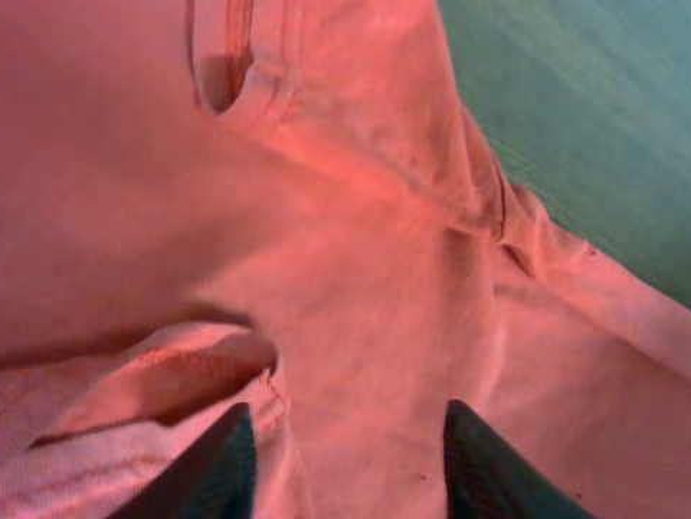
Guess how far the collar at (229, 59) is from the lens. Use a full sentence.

The collar at (229, 59) is at a depth of 14.8 centimeters.

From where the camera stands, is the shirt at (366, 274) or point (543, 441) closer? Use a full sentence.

For the shirt at (366, 274) versus point (543, 441), closer to the camera is the shirt at (366, 274).

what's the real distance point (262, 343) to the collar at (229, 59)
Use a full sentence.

Going straight from point (262, 343) to the collar at (229, 59) covers 8.9 centimeters.

